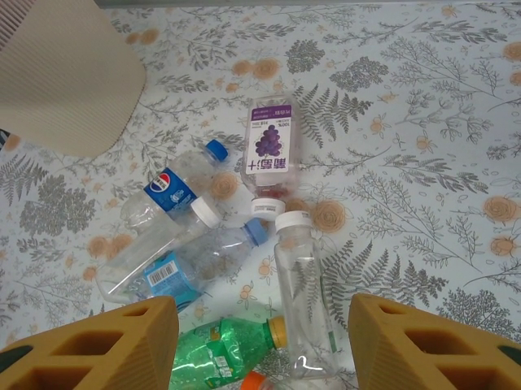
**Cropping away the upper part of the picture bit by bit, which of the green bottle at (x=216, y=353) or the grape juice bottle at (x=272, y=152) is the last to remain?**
The green bottle

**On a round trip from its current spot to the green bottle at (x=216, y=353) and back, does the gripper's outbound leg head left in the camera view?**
Yes

